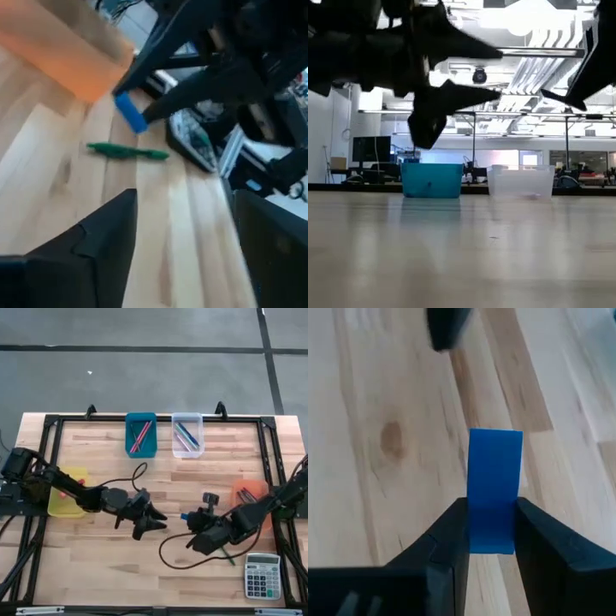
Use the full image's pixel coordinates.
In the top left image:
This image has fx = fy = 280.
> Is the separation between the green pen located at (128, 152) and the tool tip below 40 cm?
Yes
